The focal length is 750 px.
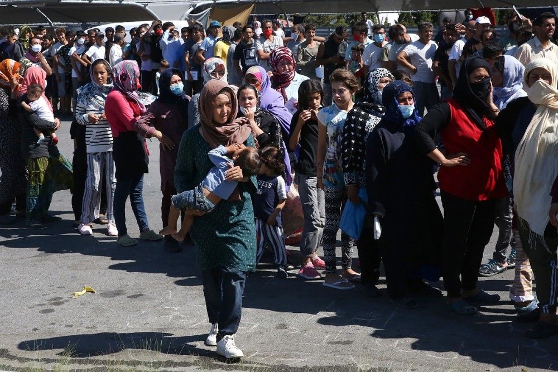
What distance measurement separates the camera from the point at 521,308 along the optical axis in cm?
548

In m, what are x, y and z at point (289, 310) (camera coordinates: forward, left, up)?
(5.74, -0.08, -0.96)

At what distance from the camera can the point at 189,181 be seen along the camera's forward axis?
16.0 feet

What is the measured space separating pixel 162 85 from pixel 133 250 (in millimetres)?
1714

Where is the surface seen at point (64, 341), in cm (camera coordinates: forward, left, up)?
(521, 150, -108)

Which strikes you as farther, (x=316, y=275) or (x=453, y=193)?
(x=316, y=275)

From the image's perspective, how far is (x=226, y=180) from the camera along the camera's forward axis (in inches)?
182

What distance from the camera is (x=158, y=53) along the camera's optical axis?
722 inches

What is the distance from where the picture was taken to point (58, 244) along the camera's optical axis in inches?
312

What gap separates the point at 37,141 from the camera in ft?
27.8

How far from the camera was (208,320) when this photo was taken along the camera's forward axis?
5.53 m

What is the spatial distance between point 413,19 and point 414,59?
1444 centimetres

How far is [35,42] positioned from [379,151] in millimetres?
14010

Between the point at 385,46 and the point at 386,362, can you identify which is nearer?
the point at 386,362

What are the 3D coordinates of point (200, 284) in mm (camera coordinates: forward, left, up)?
(6469, 685, -857)

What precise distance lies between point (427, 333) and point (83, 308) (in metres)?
2.71

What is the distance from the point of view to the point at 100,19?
1003 inches

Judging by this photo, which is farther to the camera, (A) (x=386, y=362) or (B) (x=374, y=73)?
(B) (x=374, y=73)

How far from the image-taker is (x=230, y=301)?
15.4 feet

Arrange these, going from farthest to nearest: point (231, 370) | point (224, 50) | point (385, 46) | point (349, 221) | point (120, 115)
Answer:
point (224, 50) > point (385, 46) > point (120, 115) > point (349, 221) > point (231, 370)

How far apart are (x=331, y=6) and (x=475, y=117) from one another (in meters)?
18.0

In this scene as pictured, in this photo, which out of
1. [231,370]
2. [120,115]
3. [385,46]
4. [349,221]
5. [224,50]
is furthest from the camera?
[224,50]

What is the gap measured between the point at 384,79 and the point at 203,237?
2.16 meters
